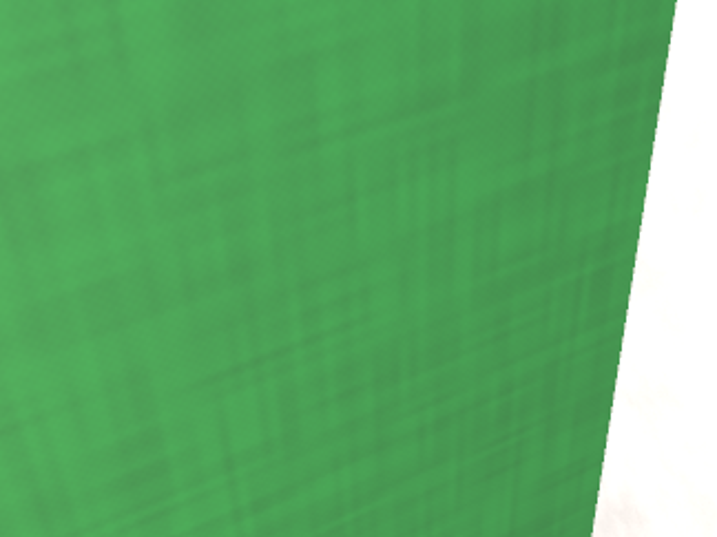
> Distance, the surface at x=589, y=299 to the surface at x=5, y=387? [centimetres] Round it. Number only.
16
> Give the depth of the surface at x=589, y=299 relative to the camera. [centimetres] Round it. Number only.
31
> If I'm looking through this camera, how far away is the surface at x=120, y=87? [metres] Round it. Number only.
0.20
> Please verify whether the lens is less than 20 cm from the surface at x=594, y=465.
nope
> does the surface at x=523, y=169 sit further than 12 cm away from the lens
yep
